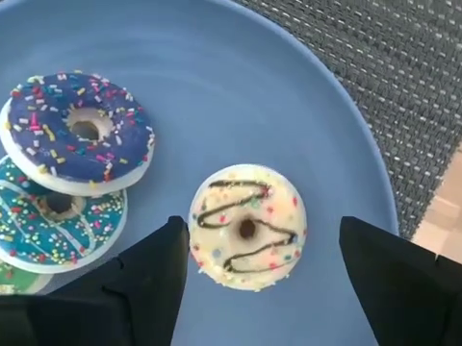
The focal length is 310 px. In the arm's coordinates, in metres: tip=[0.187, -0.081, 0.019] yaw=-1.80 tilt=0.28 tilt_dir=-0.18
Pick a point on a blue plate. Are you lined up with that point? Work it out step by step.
Blue plate: at (217, 87)
Spot straight below the gripper: (266, 229)
Offset right in the picture ≈ -0.019 m
Offset up in the picture ≈ 0.053 m
Picture right, in the arm's axes = (cos(yaw), sin(yaw)) = (cos(-1.80), sin(-1.80)) = (-0.227, -0.974)
Picture up, in the arm's axes = (-sin(yaw), cos(yaw)) = (0.974, -0.227)
Move = offset right × picture right + offset up × picture up = -0.019 × (-0.227, -0.974) + 0.053 × (0.974, -0.227) = (0.056, 0.006) m
New position = tip + move = (0.187, -0.081) + (0.056, 0.006) = (0.243, -0.075) m
Distance to move = √(0.056² + 0.006²) = 0.056 m
Lined up (within 0.02 m)? 0.056 ≥ 0.02, so no
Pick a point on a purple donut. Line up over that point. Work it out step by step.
Purple donut: at (77, 132)
Spot straight below the gripper: (266, 229)
Offset right in the picture ≈ -0.071 m
Offset up in the picture ≈ 0.034 m
Picture right, in the arm's axes = (cos(yaw), sin(yaw)) = (cos(-1.80), sin(-1.80)) = (-0.227, -0.974)
Picture up, in the arm's axes = (-sin(yaw), cos(yaw)) = (0.974, -0.227)
Move = offset right × picture right + offset up × picture up = -0.071 × (-0.227, -0.974) + 0.034 × (0.974, -0.227) = (0.049, 0.061) m
New position = tip + move = (0.187, -0.081) + (0.049, 0.061) = (0.236, -0.020) m
Distance to move = √(0.049² + 0.061²) = 0.078 m
Lined up to begin with (within 0.02 m)? 0.078 ≥ 0.02, so no
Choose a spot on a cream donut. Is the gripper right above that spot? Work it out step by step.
Cream donut: at (246, 229)
Spot straight below the gripper: (266, 229)
Offset right in the picture ≈ -0.006 m
Offset up in the picture ≈ -0.001 m
Picture right, in the arm's axes = (cos(yaw), sin(yaw)) = (cos(-1.80), sin(-1.80)) = (-0.227, -0.974)
Picture up, in the arm's axes = (-sin(yaw), cos(yaw)) = (0.974, -0.227)
Move = offset right × picture right + offset up × picture up = -0.006 × (-0.227, -0.974) + (-0.001) × (0.974, -0.227) = (0.000, 0.006) m
New position = tip + move = (0.187, -0.081) + (0.000, 0.006) = (0.187, -0.075) m
Distance to move = √(0.000² + 0.006²) = 0.006 m
Lined up (within 0.02 m)? 0.006 < 0.02, so yes
